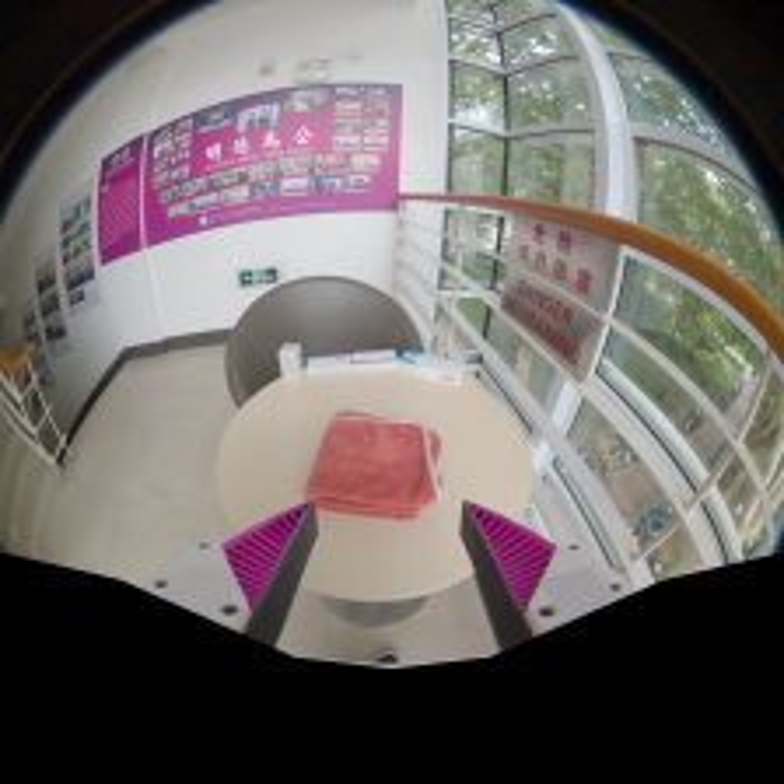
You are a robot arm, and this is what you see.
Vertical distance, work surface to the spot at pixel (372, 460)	4.6 centimetres.
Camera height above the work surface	41.1 centimetres.
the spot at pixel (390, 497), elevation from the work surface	4.5 centimetres.
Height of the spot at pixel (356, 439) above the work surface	5.2 centimetres.
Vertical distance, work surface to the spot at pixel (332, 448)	5.1 centimetres.
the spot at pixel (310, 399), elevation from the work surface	0.0 centimetres.
